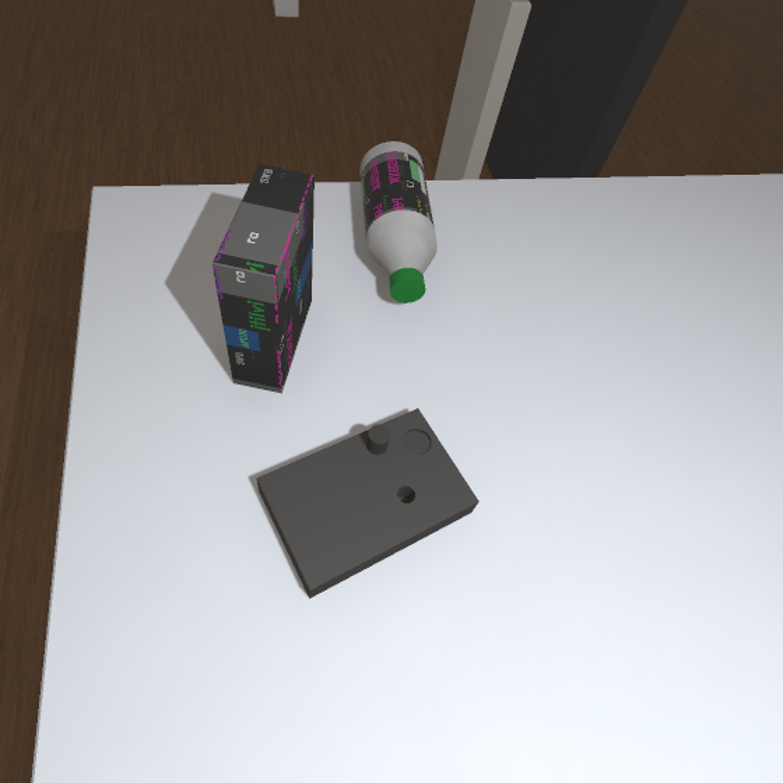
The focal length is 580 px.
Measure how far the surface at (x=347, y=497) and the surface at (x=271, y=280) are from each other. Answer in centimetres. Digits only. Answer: 15.2
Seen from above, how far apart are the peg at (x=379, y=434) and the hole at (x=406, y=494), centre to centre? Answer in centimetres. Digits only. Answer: 4.2
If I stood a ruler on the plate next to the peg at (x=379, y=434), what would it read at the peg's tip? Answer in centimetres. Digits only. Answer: 1.7
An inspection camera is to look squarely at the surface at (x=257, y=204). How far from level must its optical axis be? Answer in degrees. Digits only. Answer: 90
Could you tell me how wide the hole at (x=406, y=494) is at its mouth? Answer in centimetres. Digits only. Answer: 1.3
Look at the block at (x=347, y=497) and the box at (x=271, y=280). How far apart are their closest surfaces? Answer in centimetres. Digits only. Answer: 6.7
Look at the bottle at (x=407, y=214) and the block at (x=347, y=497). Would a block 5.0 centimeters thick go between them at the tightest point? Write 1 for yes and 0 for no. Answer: 1
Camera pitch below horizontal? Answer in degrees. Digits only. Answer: 57
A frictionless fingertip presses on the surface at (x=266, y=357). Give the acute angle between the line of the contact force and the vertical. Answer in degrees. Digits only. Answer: 90
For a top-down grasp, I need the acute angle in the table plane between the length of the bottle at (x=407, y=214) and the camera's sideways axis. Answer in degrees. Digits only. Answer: 85
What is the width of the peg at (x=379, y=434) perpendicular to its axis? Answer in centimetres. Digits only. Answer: 1.6
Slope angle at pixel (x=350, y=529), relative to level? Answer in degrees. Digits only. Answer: 0
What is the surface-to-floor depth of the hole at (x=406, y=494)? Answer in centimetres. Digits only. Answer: 2.0
